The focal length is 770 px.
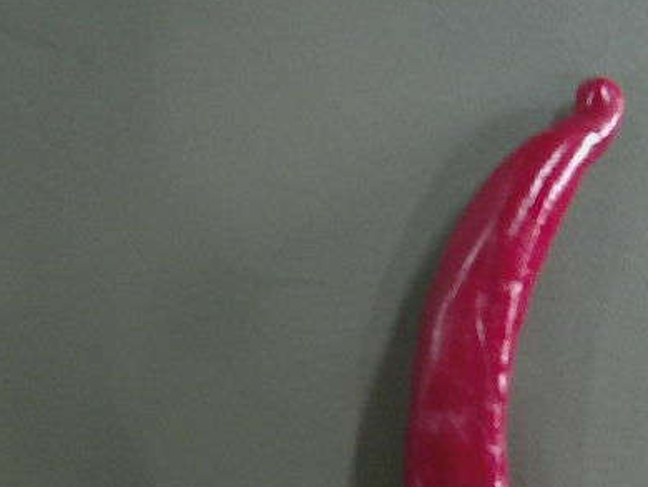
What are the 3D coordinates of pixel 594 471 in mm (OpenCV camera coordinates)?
(63, 53, 176)

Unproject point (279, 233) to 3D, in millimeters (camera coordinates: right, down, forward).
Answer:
(-10, -2, 185)

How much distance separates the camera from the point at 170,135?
0.19 m

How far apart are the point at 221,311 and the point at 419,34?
0.08 m

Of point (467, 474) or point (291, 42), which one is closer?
point (467, 474)

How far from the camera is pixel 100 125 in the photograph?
18.8 centimetres

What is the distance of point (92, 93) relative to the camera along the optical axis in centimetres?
18.9

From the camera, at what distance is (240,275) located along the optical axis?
18.4 centimetres

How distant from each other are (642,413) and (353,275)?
7.5cm

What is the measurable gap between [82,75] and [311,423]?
99 mm

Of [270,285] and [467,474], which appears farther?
[270,285]

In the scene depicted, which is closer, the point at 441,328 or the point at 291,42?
the point at 441,328

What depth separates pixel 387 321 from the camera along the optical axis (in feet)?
0.59

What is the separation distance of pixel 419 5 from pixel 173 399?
11.1 centimetres

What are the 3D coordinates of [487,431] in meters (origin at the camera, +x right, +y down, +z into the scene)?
(0.034, 0.039, 0.156)

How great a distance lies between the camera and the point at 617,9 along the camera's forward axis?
190 millimetres

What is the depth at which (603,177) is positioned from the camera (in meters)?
0.18

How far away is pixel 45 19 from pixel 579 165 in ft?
0.43

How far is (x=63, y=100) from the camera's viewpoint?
0.19 meters

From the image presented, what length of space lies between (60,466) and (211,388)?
0.128ft

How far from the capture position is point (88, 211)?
185mm
